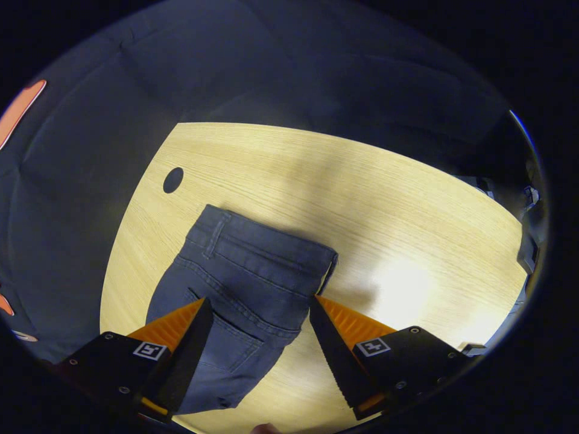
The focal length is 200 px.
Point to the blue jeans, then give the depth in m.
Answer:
[242, 289], 0.189 m

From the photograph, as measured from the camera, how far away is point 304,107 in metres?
0.529

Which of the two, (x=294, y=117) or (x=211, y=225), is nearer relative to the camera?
(x=211, y=225)

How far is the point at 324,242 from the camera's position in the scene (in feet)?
0.672

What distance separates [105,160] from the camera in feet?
0.791

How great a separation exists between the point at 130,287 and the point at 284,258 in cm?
34.7

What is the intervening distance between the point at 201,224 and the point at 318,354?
0.230 meters

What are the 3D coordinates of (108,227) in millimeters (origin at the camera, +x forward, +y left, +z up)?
(308, 432, -26)

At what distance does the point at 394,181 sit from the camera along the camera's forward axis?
0.204m

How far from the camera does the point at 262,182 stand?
0.250 m

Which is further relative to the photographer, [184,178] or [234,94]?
[234,94]

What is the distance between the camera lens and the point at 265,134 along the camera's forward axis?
0.920ft

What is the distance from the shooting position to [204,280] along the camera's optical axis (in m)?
0.201

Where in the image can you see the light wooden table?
(399, 199)

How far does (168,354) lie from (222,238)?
0.168 m

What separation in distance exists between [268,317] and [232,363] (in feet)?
0.303

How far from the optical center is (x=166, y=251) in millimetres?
263

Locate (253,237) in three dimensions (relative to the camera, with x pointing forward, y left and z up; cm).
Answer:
(20.8, 4.0, -2.5)

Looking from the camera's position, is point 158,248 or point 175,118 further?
point 175,118
